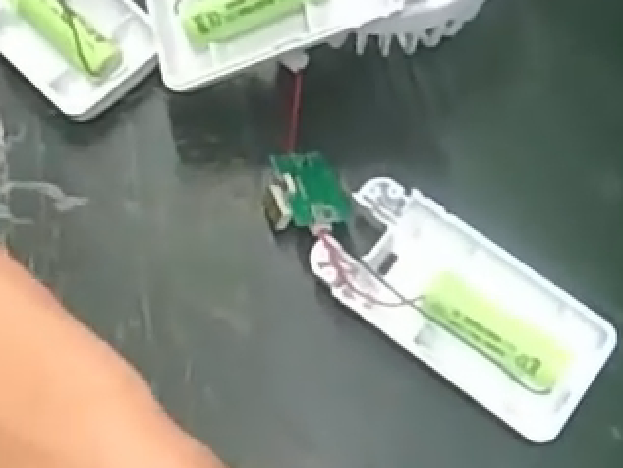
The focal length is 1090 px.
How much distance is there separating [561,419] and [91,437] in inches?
5.75

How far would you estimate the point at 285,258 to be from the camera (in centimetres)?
36.2

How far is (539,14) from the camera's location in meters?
0.399

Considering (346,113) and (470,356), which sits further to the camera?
(346,113)

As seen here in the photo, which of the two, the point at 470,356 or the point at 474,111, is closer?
the point at 470,356

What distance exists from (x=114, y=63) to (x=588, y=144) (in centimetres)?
16.4

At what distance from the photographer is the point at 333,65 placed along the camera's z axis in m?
0.381

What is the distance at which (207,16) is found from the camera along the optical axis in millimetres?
344

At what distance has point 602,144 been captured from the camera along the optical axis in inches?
14.65

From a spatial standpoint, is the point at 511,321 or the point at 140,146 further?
the point at 140,146

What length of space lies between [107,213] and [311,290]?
74 mm

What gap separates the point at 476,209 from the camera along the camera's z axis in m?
0.363

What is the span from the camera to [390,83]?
381mm

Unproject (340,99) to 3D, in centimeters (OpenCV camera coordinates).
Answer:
(1.0, -4.7, 37.7)

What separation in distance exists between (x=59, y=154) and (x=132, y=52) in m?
0.044

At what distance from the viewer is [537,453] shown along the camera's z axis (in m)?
0.337

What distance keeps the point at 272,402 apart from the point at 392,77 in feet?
0.395

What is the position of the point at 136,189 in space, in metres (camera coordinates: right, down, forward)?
(-0.059, -0.015, 0.374)

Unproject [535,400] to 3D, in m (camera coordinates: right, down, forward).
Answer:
(0.068, 0.051, 0.334)

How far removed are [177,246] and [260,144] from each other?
0.045m

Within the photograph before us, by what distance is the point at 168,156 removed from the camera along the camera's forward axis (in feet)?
1.237
